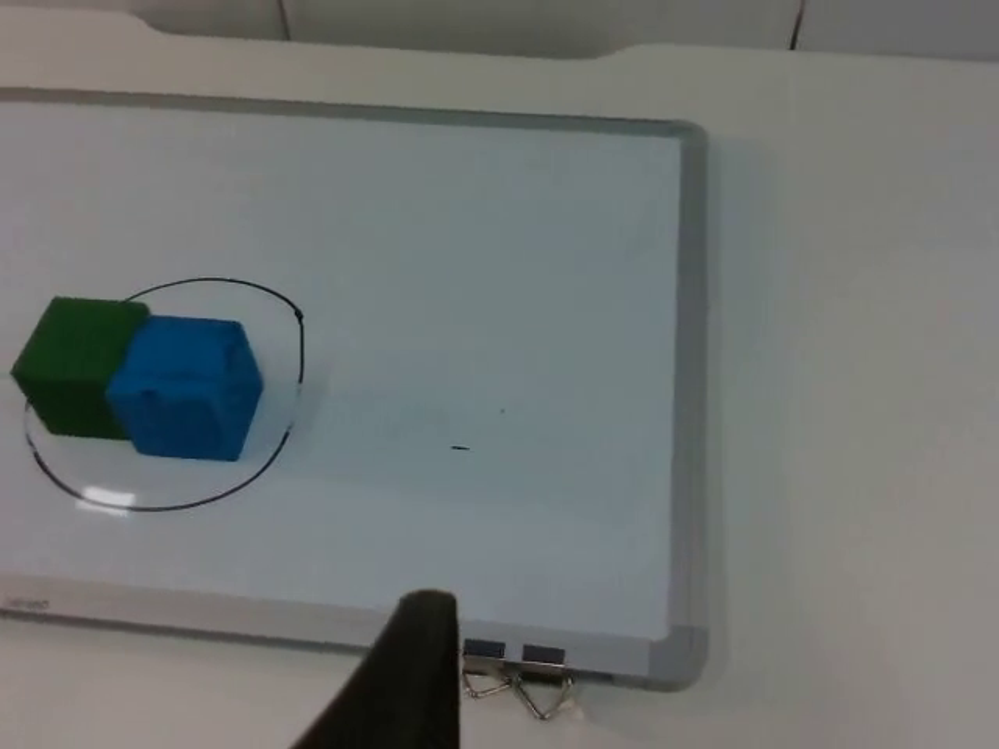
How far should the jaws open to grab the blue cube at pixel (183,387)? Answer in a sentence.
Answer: In reality, the blue cube at pixel (183,387) is 7.4 cm wide.
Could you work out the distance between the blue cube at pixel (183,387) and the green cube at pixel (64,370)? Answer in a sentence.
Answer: Taking depth into account, the blue cube at pixel (183,387) and the green cube at pixel (64,370) are 6.0 cm apart.
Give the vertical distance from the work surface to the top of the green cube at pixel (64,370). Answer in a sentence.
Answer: The top of the green cube at pixel (64,370) is 5.7 cm above the work surface.
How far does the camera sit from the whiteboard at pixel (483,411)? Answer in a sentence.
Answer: The whiteboard at pixel (483,411) appears at a camera distance of 48.2 cm.
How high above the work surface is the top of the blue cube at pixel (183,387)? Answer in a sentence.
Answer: The top of the blue cube at pixel (183,387) is 5.8 cm above the work surface.
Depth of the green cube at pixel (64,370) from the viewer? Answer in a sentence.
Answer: From the lens, the green cube at pixel (64,370) is about 44.2 cm away.
